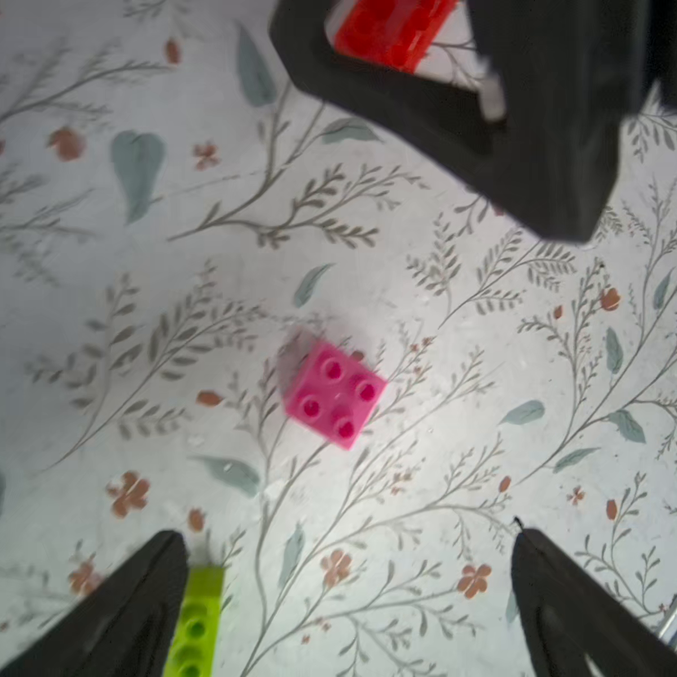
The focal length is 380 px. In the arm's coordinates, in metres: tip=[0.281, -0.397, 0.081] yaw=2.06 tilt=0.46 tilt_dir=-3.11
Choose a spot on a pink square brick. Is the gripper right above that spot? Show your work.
Pink square brick: pixel (335, 393)
Spot straight below the gripper: (324, 451)
Offset right in the picture ≈ 0.002 m
Offset up in the picture ≈ 0.026 m
Picture right, in the arm's axes = (cos(yaw), sin(yaw)) = (cos(2.06), sin(2.06)) = (-0.470, 0.883)
Picture up, in the arm's axes = (-sin(yaw), cos(yaw)) = (-0.883, -0.470)
Move = offset right * picture right + offset up * picture up = 0.002 * (-0.470, 0.883) + 0.026 * (-0.883, -0.470) = (-0.024, -0.010) m
Goal = tip + move = (0.281, -0.397) + (-0.024, -0.010) = (0.257, -0.407) m
Distance to move = sqrt((-0.024)^2 + (-0.010)^2) = 0.026 m
Lined up (within 0.02 m)? 0.026 >= 0.02, so no
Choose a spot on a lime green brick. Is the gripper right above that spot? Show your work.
Lime green brick: pixel (194, 621)
Spot straight below the gripper: (324, 451)
Offset right in the picture ≈ -0.051 m
Offset up in the picture ≈ -0.052 m
Picture right, in the arm's axes = (cos(yaw), sin(yaw)) = (cos(2.06), sin(2.06)) = (-0.470, 0.883)
Picture up, in the arm's axes = (-sin(yaw), cos(yaw)) = (-0.883, -0.470)
Move = offset right * picture right + offset up * picture up = -0.051 * (-0.470, 0.883) + (-0.052) * (-0.883, -0.470) = (0.070, -0.021) m
Goal = tip + move = (0.281, -0.397) + (0.070, -0.021) = (0.351, -0.418) m
Distance to move = sqrt(0.070^2 + (-0.021)^2) = 0.073 m
Lined up (within 0.02 m)? 0.073 >= 0.02, so no
